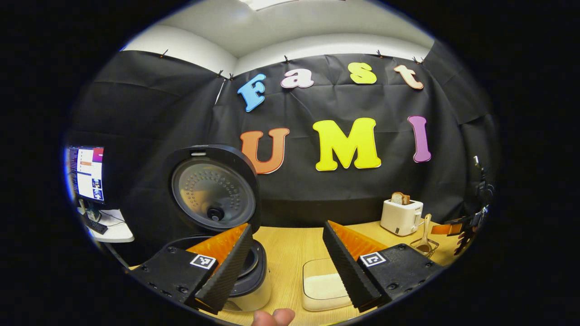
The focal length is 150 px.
- straight-line distance the rice cooker @ (213, 184) to the spot at (339, 87): 80.0 cm
- the spot at (295, 261) vs the rice cooker @ (213, 184) nearer: The rice cooker @ (213, 184)
- the spot at (355, 136) vs the spot at (264, 268) depth delta: 44.1 cm
- the spot at (236, 101) depth from viewpoint: 91.8 cm
- measured depth of the spot at (352, 252): 7.8 cm
- far object the spot at (339, 87) vs the spot at (174, 192): The spot at (339, 87)
